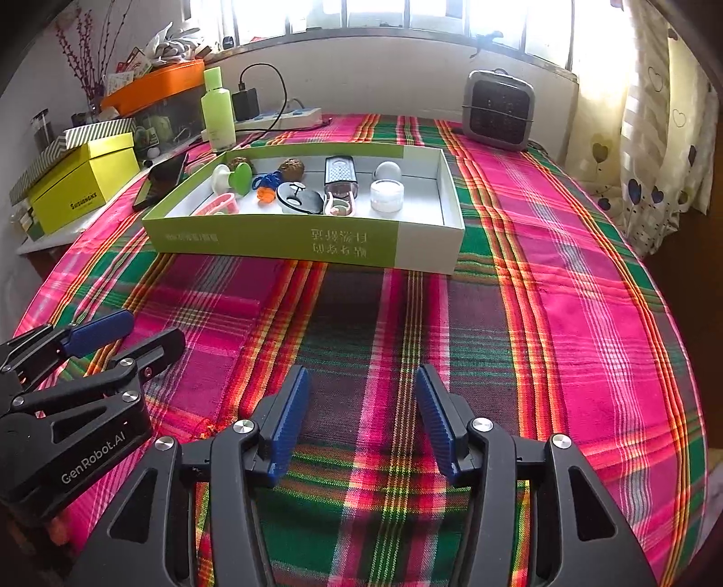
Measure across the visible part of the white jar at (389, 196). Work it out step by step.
Actual size ≈ 2.6 cm
Edge pixels: (370, 196), (403, 196)
Size in the image = 403 - 370 = 33 px
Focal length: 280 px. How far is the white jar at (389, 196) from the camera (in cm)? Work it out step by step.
Distance from the camera = focal length · actual size / size in the image = 280 · 2.6 / 33 = 22.1 cm
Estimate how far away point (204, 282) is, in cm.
17.1
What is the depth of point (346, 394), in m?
0.122
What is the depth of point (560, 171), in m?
0.331
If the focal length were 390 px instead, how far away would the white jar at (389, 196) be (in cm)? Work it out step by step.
Distance from the camera = focal length · actual size / size in the image = 390 · 2.6 / 33 = 30.7 cm
